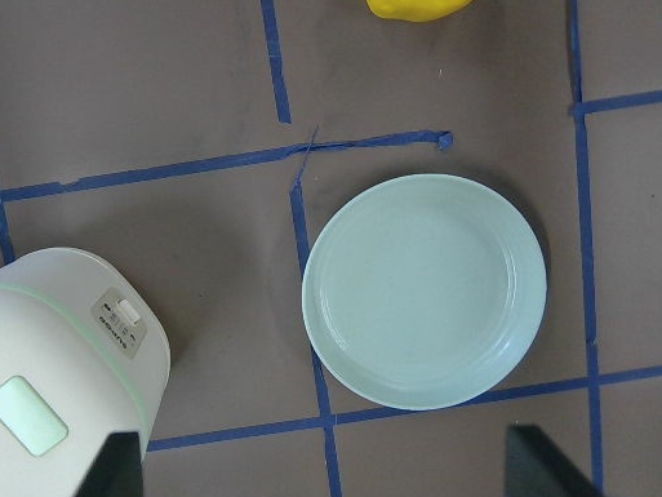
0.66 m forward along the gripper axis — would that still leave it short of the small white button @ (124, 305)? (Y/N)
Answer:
N.
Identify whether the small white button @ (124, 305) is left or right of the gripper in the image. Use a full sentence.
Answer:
With respect to the fingers, the small white button @ (124, 305) is located on the left.
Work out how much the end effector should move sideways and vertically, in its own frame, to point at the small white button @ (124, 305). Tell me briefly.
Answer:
The gripper should go 0.121 m left and 0.024 m down.
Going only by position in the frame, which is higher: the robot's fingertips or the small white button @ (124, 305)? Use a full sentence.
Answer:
In the frame, the small white button @ (124, 305) appears higher than the robot's fingertips.
